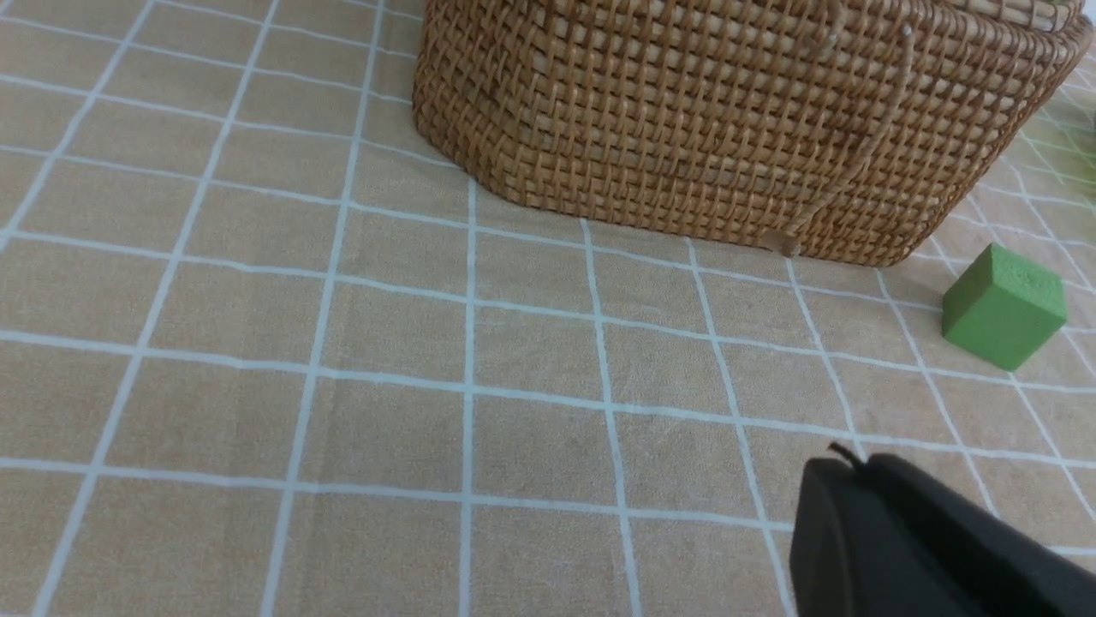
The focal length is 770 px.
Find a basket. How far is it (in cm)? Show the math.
Position in the image: (789, 127)
Opposite edges: (419, 132), (1015, 132)
Span in pixels = 1015 - 419 = 596 px
Actual span ~ 23.9 cm
Depth = focal length * actual span / span in pixels = 770 * 23.9 / 596 = 30.9 cm
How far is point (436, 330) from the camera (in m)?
0.26
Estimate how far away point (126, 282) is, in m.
0.23
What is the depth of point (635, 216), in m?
0.32
